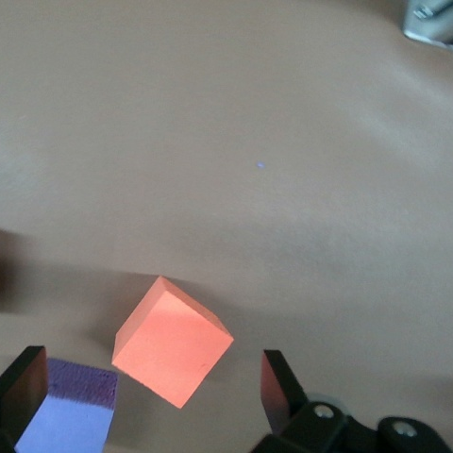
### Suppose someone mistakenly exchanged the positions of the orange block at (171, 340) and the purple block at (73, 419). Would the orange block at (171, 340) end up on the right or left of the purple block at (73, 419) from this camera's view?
left

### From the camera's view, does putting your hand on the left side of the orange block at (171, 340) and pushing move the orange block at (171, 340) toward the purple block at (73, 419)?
no

